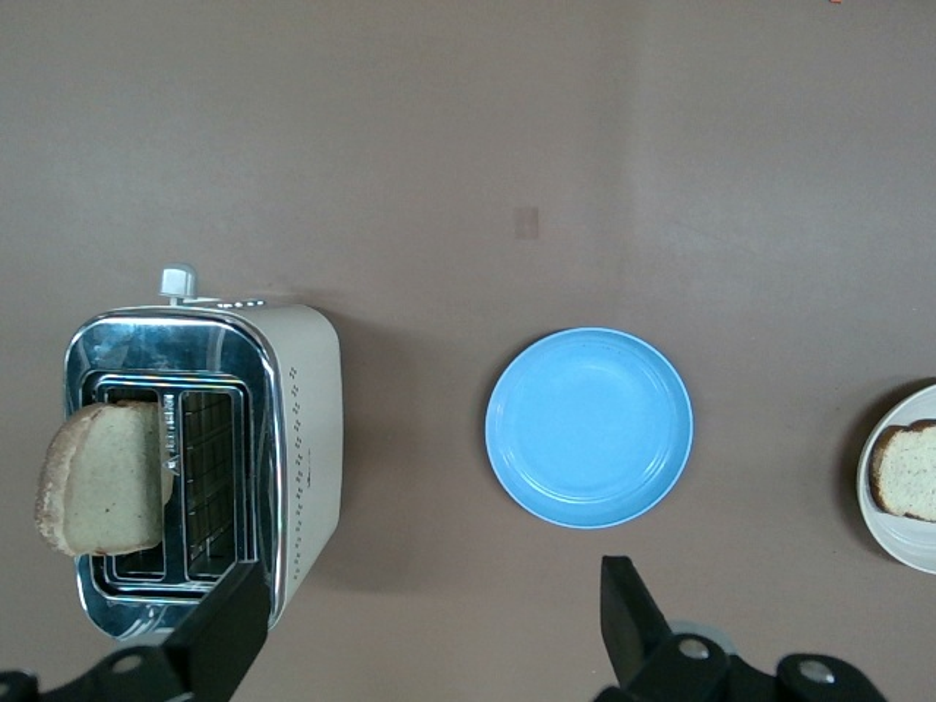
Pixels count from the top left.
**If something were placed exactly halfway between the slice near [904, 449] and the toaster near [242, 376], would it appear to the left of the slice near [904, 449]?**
Yes

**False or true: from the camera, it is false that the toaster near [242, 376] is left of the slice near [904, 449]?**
False

